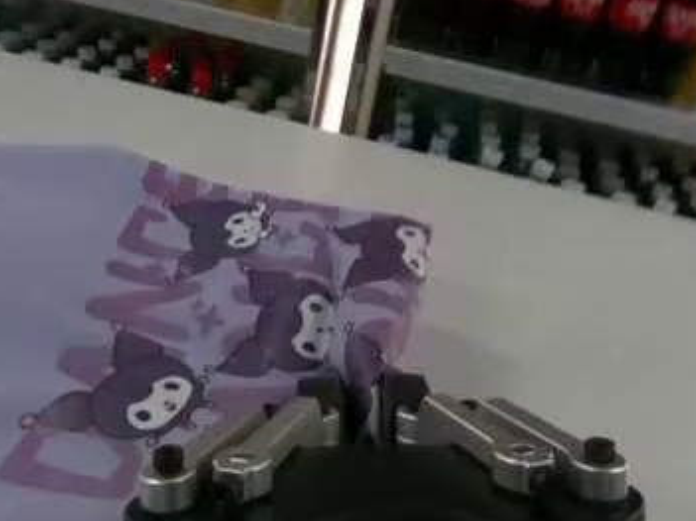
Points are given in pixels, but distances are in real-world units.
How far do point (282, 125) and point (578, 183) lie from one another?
78.9 centimetres

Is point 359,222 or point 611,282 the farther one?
point 611,282

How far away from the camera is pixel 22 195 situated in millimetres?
289

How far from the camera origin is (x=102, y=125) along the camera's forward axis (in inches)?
16.80

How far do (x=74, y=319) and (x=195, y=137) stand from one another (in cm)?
19.7

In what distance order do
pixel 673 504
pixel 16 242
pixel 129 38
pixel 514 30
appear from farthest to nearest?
pixel 129 38
pixel 514 30
pixel 16 242
pixel 673 504

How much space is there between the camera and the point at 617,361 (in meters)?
0.317

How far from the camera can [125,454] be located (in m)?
0.240

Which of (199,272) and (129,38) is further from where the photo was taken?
(129,38)

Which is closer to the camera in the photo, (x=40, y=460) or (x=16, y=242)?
(x=40, y=460)

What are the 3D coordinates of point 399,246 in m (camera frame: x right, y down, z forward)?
(0.021, -0.006, 0.272)

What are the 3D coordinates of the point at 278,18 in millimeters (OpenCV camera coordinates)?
(-104, -363, 978)

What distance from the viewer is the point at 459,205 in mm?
421

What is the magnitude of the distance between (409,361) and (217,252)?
0.096 meters

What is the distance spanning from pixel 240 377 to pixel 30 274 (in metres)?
0.105

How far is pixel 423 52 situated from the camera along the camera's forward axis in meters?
0.947

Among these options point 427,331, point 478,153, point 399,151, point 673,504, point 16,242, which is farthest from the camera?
point 478,153

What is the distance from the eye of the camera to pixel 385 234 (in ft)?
0.901

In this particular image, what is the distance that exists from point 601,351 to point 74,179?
26.2 cm

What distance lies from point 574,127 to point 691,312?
0.903 meters

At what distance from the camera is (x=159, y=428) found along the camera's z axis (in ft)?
0.794

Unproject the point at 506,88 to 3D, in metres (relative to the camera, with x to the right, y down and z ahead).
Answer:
(0.230, -0.250, 0.947)

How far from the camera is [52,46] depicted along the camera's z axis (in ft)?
3.714
